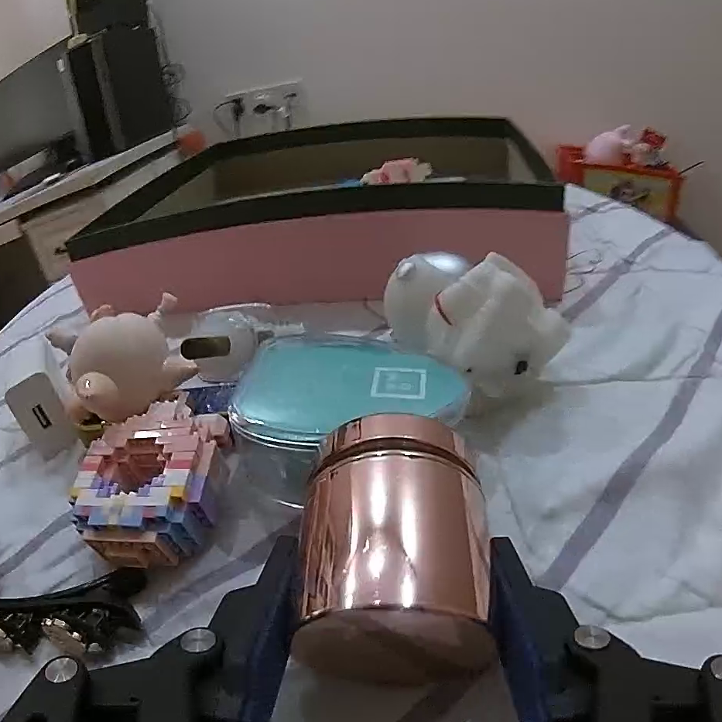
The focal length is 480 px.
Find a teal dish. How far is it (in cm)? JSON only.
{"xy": [303, 387], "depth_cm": 13.9}
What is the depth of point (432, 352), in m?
0.16
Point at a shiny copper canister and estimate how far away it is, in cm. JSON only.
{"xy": [393, 600], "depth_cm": 8.3}
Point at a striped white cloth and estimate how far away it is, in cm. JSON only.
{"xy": [681, 478], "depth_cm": 13.4}
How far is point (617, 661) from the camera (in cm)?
6.6
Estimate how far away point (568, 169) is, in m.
1.08
